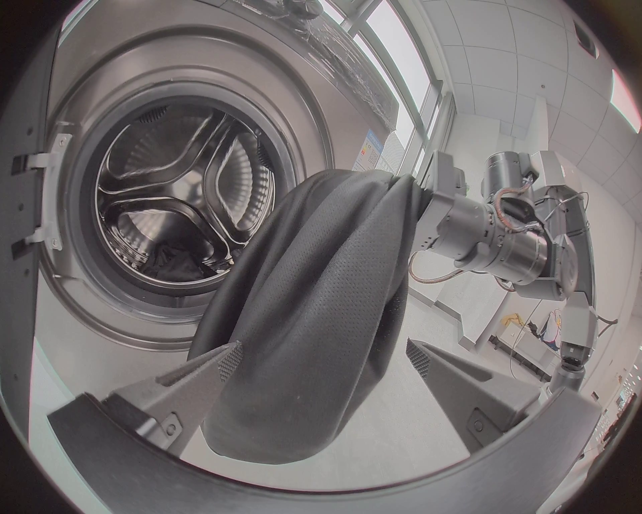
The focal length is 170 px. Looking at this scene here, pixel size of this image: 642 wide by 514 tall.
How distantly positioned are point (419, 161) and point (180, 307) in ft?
8.247

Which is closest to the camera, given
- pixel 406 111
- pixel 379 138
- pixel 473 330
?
pixel 379 138

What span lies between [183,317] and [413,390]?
2.936 ft

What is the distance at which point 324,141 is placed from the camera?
9.50 inches

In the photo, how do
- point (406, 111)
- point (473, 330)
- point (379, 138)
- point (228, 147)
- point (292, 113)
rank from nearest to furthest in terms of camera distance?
point (292, 113), point (379, 138), point (228, 147), point (473, 330), point (406, 111)

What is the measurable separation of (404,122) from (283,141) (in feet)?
6.694

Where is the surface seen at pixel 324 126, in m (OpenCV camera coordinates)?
(0.006, -0.198, 0.228)

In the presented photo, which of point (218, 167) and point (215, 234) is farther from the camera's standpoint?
point (215, 234)

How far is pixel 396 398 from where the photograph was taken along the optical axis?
21.57 inches

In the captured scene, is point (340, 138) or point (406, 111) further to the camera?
point (406, 111)

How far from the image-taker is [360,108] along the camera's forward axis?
0.242 meters

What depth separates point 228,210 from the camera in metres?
0.459

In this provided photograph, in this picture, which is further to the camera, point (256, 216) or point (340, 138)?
point (256, 216)

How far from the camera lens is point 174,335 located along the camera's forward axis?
0.705ft

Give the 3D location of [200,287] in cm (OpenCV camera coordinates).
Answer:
(-21.6, 5.6, 27.3)

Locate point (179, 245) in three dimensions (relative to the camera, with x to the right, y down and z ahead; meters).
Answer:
(-0.344, -0.028, 0.353)

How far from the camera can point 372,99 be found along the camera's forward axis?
0.236 metres

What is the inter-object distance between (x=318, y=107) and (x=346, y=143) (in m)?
0.080

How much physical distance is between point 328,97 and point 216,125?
12.77 inches

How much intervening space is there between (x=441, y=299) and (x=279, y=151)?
2683mm

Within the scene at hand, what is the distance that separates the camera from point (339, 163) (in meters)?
0.276

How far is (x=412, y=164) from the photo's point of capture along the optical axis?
178.1 cm

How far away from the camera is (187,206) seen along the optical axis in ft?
1.217
